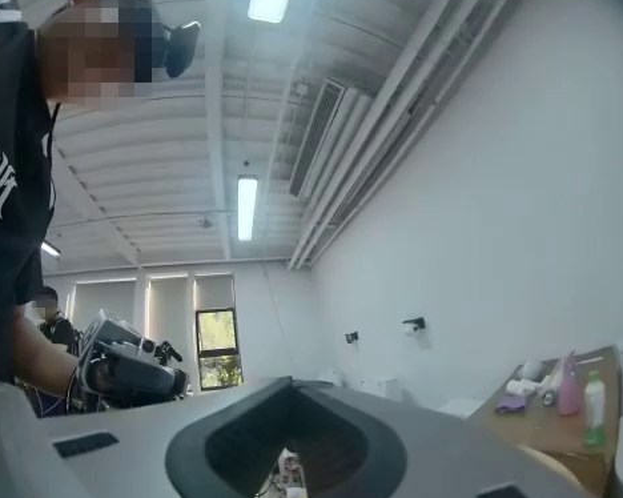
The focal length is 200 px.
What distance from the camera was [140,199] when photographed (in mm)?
1795

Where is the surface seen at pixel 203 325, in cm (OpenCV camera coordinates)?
(-184.1, 126.8, 296.6)

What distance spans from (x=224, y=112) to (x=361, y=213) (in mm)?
1682

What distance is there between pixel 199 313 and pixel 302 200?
8.325ft

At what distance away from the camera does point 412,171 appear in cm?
159.3

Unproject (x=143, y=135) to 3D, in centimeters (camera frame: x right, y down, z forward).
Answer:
(-133.3, -98.2, 124.8)

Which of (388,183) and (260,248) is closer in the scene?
(388,183)

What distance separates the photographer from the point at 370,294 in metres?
2.147

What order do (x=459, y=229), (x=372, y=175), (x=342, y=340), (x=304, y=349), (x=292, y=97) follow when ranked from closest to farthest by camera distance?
(x=459, y=229), (x=292, y=97), (x=372, y=175), (x=342, y=340), (x=304, y=349)

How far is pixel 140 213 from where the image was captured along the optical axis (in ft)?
6.462

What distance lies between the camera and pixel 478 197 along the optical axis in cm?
108.4

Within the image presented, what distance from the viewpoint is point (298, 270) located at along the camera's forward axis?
3.745 m

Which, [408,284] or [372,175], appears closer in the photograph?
[408,284]

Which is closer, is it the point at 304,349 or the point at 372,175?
the point at 372,175

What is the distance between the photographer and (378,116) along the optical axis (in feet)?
4.281

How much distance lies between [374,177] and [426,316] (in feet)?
4.499

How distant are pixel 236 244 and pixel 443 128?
3044 mm

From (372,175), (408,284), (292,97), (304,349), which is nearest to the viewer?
(292,97)

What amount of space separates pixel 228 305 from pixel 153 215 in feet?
6.268

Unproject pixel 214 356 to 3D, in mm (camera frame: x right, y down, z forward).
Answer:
(-1600, 1754, 2819)

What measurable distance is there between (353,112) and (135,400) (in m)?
1.798

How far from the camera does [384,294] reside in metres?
1.951

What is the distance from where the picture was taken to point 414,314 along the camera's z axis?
1.576 meters
